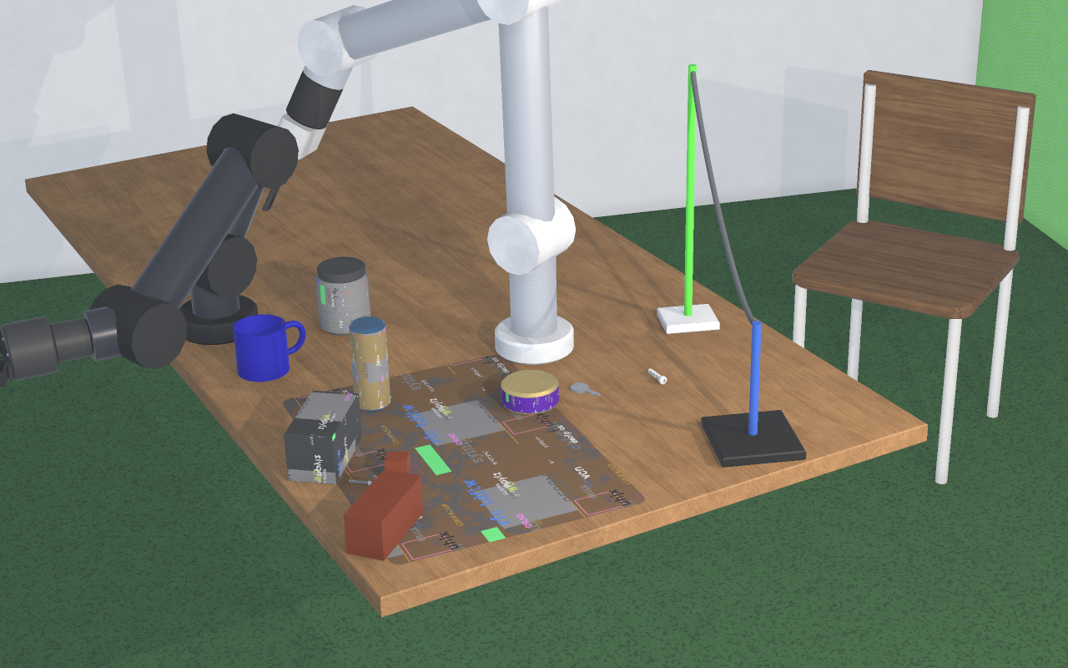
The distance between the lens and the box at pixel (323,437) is 2.35 m.
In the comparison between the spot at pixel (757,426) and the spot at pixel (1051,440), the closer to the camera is the spot at pixel (757,426).
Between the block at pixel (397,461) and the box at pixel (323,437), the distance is 0.11 m.
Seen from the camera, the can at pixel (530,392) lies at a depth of 2.54 m.
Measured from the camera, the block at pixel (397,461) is 2.37 m away.
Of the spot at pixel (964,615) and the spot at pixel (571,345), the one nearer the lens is the spot at pixel (571,345).
